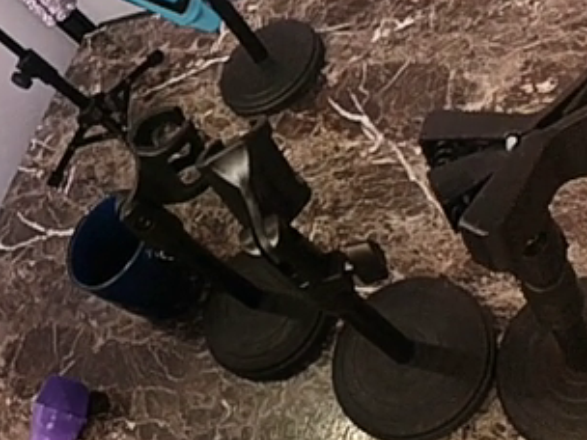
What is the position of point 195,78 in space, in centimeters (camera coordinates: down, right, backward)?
(-15.3, -10.5, -69.8)

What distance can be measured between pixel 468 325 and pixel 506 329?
2.5 cm

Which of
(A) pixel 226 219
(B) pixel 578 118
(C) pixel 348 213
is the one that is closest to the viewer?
(B) pixel 578 118

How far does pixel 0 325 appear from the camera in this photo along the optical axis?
676mm

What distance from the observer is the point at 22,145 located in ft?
2.885

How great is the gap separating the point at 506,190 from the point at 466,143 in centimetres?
2.5

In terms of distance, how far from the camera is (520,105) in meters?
0.473

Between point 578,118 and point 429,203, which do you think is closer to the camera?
point 578,118

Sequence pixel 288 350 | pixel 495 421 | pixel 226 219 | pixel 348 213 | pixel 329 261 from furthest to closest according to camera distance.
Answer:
1. pixel 226 219
2. pixel 348 213
3. pixel 288 350
4. pixel 495 421
5. pixel 329 261

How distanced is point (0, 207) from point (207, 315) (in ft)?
1.576

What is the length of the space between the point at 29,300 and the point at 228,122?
11.30 inches

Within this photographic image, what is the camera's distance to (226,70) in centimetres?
65.1

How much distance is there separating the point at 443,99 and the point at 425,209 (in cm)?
9.8

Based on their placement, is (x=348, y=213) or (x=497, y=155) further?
(x=348, y=213)

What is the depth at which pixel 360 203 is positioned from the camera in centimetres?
50.9

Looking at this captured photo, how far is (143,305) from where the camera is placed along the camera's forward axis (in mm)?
520

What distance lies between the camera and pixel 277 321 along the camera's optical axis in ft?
1.562

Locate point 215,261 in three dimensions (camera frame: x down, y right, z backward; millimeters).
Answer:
(28, -53, -444)

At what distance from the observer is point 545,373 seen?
36.0 centimetres

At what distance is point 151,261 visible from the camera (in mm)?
491

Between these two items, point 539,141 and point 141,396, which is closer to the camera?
point 539,141

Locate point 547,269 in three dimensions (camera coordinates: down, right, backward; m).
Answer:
(0.019, 0.094, -0.233)

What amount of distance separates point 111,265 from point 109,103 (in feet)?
0.792
